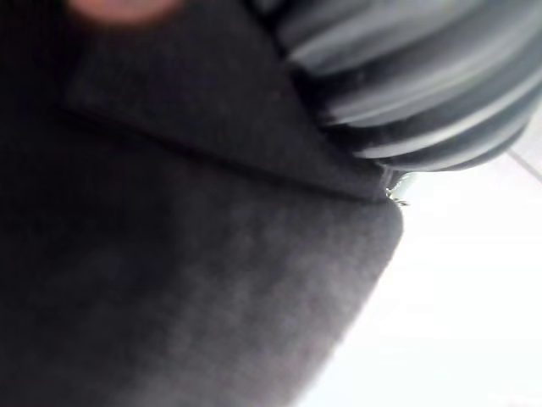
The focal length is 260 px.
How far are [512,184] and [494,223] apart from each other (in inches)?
5.46

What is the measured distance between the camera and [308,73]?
6.1 centimetres

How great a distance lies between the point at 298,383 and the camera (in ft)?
0.204

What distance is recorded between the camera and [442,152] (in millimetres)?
66

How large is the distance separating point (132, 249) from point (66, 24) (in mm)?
45

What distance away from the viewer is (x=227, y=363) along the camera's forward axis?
5.6cm

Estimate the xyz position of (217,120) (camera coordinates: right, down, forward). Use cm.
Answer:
(-1.3, -1.9, 5.5)

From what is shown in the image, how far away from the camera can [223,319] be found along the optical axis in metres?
0.060

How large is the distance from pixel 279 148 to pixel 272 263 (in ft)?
0.089

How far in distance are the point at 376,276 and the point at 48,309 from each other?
76 millimetres

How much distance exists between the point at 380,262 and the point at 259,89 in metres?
0.058

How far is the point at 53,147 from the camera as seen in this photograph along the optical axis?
0.046 metres

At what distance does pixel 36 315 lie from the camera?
0.146ft

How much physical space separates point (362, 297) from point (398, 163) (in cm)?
3.9

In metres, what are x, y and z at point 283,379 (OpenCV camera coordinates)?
(0.001, 0.041, 0.063)

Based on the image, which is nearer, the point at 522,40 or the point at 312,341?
the point at 522,40

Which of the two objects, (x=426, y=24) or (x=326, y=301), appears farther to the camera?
(x=326, y=301)

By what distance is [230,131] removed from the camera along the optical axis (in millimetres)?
56

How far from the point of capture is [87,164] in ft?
0.161

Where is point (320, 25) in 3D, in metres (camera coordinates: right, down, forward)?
(0.009, -0.038, 0.052)
